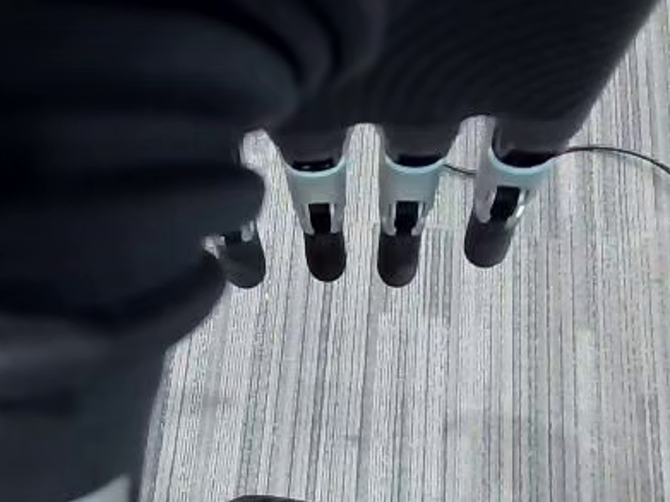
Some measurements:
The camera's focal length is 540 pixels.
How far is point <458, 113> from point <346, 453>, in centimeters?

approx. 53.2cm

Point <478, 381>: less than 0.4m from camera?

no

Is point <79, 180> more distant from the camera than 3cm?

yes

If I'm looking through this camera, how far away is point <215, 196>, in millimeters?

approx. 66mm

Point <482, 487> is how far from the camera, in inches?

approx. 22.3in

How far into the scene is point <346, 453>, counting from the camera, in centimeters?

approx. 56.8cm

